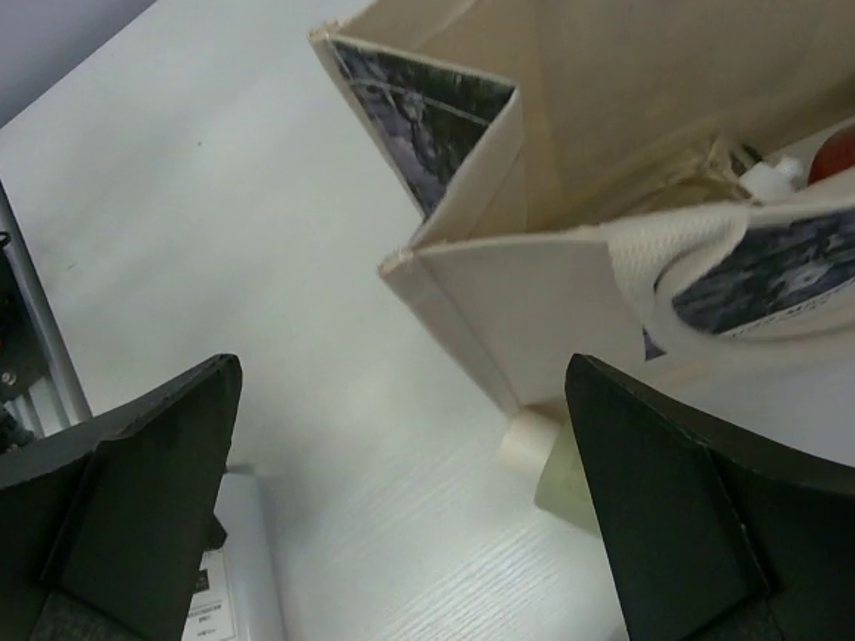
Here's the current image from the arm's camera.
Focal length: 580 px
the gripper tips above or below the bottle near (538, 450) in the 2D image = above
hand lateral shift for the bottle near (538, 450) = right by 8.7 cm
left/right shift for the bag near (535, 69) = right by 6.1 cm
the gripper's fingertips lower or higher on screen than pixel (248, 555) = higher
